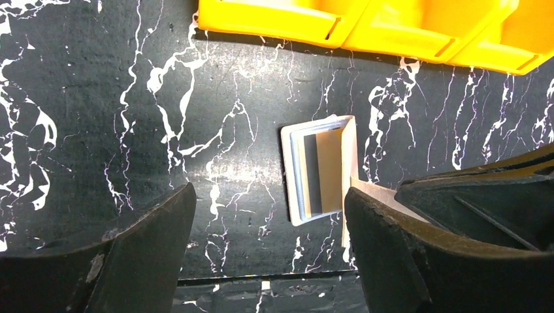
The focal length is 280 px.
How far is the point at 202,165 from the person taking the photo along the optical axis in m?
0.257

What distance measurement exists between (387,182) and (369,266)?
0.237m

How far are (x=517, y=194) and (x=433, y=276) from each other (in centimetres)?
13.4

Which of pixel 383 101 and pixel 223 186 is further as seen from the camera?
pixel 383 101

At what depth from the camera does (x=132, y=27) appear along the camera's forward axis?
217 mm

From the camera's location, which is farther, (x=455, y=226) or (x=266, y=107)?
(x=266, y=107)

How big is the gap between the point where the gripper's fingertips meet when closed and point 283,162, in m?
0.134

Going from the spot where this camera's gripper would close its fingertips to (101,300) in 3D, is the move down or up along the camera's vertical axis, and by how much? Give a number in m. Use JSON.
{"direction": "down", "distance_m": 0.017}

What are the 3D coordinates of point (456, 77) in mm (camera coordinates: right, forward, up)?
(216, 328, 96)

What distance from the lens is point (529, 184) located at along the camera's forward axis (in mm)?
153

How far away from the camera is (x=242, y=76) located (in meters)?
0.251

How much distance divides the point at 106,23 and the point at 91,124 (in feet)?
0.256

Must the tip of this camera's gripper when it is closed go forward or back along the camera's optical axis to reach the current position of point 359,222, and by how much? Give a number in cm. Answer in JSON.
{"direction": "back", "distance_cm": 2.6}

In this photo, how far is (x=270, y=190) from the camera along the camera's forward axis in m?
0.283

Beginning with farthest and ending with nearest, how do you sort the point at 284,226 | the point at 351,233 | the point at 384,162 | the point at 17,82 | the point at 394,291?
the point at 384,162, the point at 284,226, the point at 17,82, the point at 351,233, the point at 394,291

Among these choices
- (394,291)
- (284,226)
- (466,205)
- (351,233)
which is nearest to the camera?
(394,291)

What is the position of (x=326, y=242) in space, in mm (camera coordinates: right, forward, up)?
(61, 318, -94)

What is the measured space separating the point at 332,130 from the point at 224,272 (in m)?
0.182

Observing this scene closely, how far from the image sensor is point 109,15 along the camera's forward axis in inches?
8.32

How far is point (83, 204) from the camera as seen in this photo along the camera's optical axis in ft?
0.764

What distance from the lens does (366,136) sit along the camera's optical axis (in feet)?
1.003

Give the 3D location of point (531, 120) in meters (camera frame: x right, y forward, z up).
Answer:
(0.358, 0.384, 0.053)

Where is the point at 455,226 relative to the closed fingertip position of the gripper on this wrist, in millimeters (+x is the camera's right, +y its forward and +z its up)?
(120, 29, -25)

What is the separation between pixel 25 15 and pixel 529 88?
54.3 cm

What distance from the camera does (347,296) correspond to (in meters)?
0.347

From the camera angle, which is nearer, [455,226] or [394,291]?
[394,291]

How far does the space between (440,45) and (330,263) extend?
253mm
